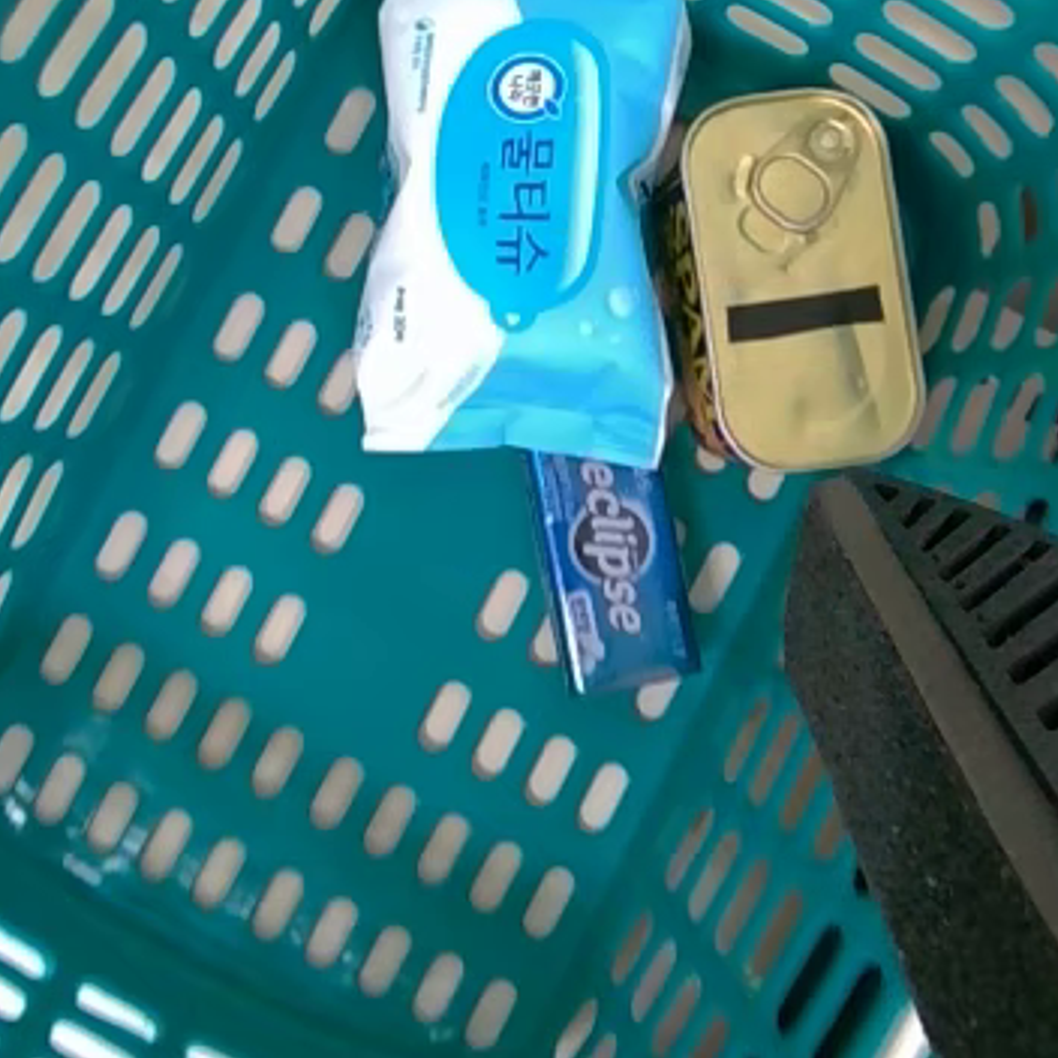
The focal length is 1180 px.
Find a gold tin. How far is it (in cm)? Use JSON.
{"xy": [785, 272], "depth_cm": 31.3}
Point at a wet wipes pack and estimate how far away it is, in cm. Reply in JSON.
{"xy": [512, 317], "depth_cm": 30.3}
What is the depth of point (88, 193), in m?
0.267
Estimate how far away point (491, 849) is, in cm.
34.9
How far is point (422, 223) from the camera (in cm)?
30.8
